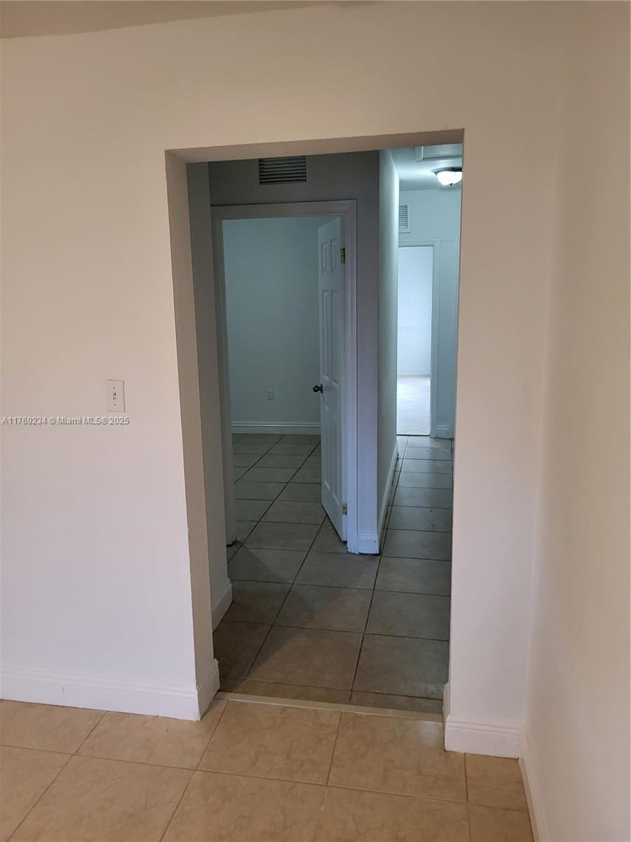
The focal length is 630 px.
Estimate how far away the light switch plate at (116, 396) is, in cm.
223.1
